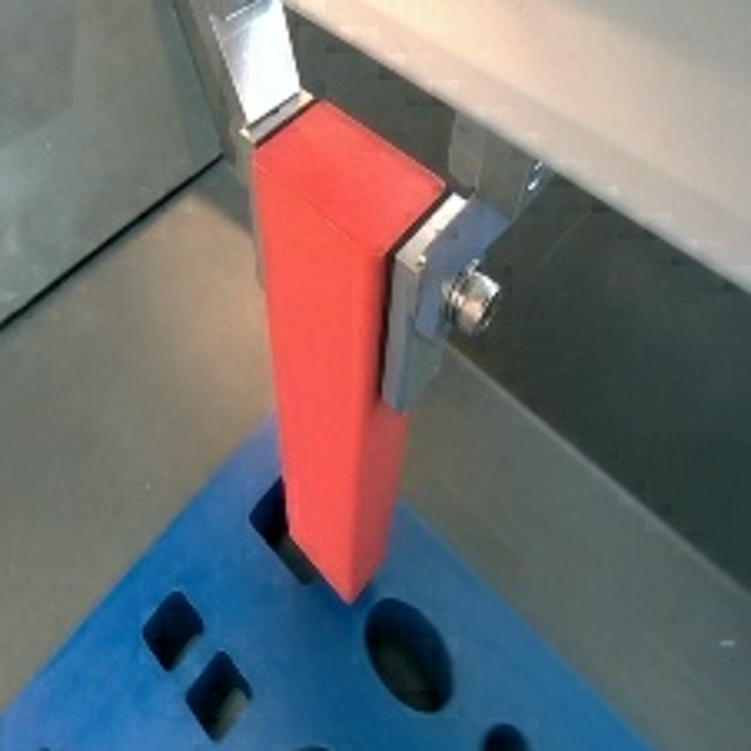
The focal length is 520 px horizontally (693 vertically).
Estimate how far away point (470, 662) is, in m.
0.23
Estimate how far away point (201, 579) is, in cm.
24.9
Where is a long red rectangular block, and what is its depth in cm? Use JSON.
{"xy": [333, 201], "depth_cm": 11.0}
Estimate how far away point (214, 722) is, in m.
0.26
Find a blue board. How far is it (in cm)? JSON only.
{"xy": [214, 676], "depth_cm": 24.1}
